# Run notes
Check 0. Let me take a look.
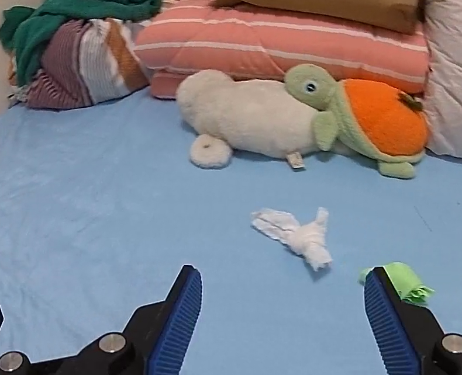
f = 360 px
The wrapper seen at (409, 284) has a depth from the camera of 13.2in.
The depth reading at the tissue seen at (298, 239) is 16.3in.
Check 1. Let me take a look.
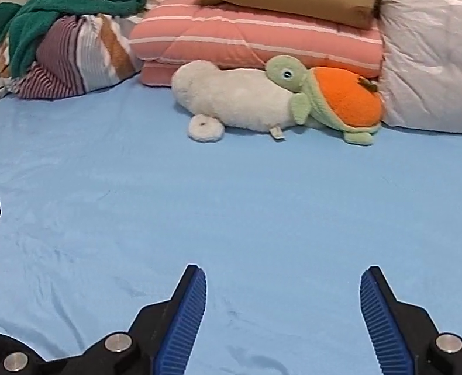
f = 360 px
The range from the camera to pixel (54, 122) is 33.5in.
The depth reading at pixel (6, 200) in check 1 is 25.1in.
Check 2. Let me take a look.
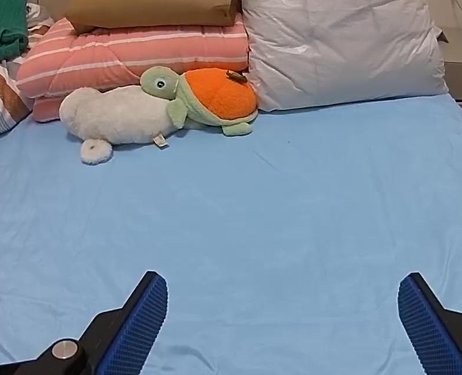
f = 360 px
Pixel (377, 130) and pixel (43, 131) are 32.0in apart.
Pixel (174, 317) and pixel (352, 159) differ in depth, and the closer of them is pixel (174, 317).
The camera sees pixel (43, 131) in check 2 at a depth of 33.5in.
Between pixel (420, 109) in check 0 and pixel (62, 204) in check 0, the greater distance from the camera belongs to pixel (62, 204) in check 0.
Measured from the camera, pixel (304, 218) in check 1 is 21.0in away.
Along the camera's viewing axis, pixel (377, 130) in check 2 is 27.2in out.
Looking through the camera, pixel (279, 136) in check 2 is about 27.8in away.
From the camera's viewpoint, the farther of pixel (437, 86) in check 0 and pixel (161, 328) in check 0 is pixel (437, 86) in check 0.
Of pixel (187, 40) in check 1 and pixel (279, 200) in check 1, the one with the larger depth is pixel (187, 40) in check 1.
